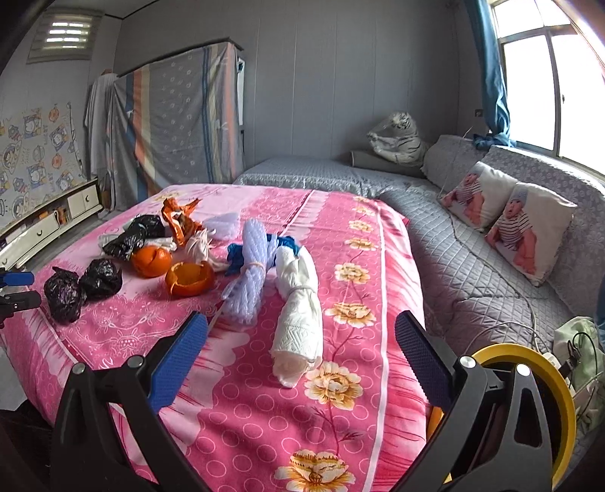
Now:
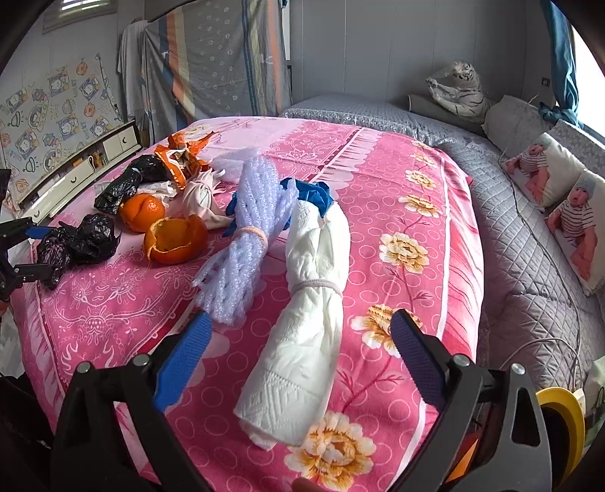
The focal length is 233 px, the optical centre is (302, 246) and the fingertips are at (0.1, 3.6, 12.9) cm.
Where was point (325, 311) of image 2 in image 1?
[310, 299]
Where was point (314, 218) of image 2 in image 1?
[292, 255]
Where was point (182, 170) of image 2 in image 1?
[181, 229]
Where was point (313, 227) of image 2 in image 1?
[293, 259]
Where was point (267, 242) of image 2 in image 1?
[265, 272]
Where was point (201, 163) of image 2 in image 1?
[196, 224]
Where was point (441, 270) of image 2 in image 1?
[379, 281]
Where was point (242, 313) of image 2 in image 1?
[256, 315]
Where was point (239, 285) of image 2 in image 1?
[255, 294]
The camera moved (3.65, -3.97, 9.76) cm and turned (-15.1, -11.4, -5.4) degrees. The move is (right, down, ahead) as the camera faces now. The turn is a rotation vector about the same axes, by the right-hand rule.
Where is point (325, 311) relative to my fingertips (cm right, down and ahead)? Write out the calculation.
Same point in image 1: (310, 299)
Lens distortion: small
With the camera's turn undone = (310, 299) rotated by (15.1, 11.4, 5.4) degrees = (355, 240)
Shift in y = 240 - 311 = -71 px
Pixels from centre = 240 - 246 = -6 px
Depth = (focal length · move down - pixels from centre · move ahead) / shift = (233 · (-3.97) - (-6) · 9.76) / (-71) = (-925.01 - (-58.56)) / (-71) = -866.45 / (-71) = 12.2 cm
Right of the camera = (x - centre x) · depth / focal length = (325 - 302) · 12.2 / 233 = 1.2 cm
Down from the camera = (y - centre y) · depth / focal length = (311 - 246) · 12.2 / 233 = 3.4 cm
Offset = (right, down, depth) - fingertips = (1.2, 3.4, 12.2) - (0.1, 3.6, 12.9) = (1.1, -0.2, -0.7) cm
Between the fingers? yes
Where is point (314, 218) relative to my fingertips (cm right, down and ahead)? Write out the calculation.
Same point in image 1: (292, 255)
Lens distortion: small
With the camera's turn undone = (292, 255) rotated by (15.1, 11.4, 5.4) degrees = (341, 194)
Shift in x = 341 - 314 = 27 px
Pixels from centre = 341 - 302 = 39 px
Depth = (focal length · move right - pixels from centre · move ahead) / shift = (233 · 3.65 - 39 · 9.76) / 27 = (850.45 - 380.64) / 27 = 469.81 / 27 = 17.4 cm
Right of the camera = (x - centre x) · depth / focal length = (314 - 302) · 17.4 / 233 = 0.9 cm
Down from the camera = (y - centre y) · depth / focal length = (218 - 246) · 17.4 / 233 = -2.1 cm
Offset = (right, down, depth) - fingertips = (0.9, -2.1, 17.4) - (0.1, 3.6, 12.9) = (0.8, -5.7, 4.5) cm
Between the fingers? no
